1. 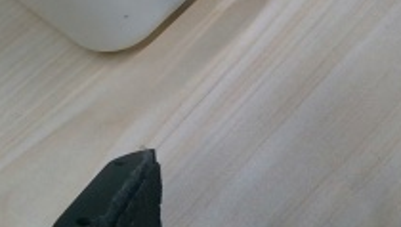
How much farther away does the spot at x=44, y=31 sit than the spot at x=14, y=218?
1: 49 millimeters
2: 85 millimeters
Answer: 1
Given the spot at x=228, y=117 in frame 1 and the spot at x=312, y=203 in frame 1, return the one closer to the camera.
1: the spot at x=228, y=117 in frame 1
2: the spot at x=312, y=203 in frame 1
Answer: 2
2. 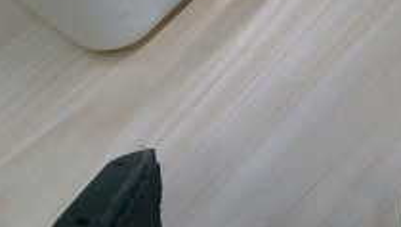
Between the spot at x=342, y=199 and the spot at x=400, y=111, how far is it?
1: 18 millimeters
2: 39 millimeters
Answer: 2
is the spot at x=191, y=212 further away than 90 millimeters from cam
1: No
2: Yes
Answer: 2
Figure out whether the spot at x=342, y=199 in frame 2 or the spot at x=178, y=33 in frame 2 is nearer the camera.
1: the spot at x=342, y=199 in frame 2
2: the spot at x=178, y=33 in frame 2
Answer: 1
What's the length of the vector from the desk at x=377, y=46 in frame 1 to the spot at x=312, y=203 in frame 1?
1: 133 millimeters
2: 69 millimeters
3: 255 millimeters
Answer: 2
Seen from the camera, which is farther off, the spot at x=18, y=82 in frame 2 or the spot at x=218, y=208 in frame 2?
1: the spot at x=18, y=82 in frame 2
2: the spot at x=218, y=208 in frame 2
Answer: 1
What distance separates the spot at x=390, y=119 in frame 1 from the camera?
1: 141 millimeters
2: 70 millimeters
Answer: 1
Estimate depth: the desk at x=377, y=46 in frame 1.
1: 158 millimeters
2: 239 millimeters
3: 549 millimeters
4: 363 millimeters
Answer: 1
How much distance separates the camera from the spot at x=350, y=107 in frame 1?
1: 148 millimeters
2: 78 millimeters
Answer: 1
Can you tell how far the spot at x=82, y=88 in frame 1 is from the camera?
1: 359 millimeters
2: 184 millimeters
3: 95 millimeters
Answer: 2
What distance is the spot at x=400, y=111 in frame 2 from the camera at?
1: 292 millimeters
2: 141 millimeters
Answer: 2
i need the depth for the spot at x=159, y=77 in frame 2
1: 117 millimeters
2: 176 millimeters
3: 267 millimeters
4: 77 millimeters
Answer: 2
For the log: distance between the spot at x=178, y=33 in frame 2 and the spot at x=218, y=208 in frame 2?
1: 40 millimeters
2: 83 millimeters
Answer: 2
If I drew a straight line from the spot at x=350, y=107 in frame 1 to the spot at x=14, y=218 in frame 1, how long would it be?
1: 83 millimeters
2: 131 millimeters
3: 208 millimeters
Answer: 2
